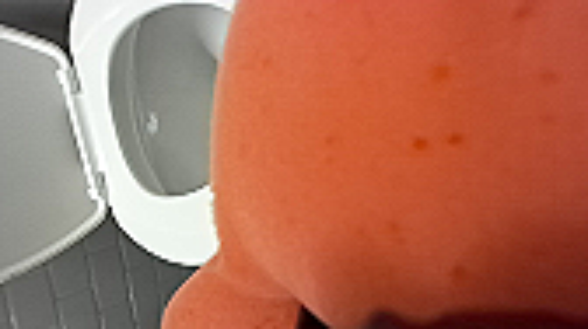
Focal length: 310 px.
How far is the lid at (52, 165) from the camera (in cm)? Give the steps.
Real size: about 31.2 cm
Edges: (52, 47), (52, 253)
Size in pixels = 253 - 47 = 206 px
Distance = focal length * real size / size in pixels = 310 * 31.2 / 206 = 47.0 cm
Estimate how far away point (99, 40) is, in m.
0.418
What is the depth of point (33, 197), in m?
0.448
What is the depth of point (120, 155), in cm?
44.9
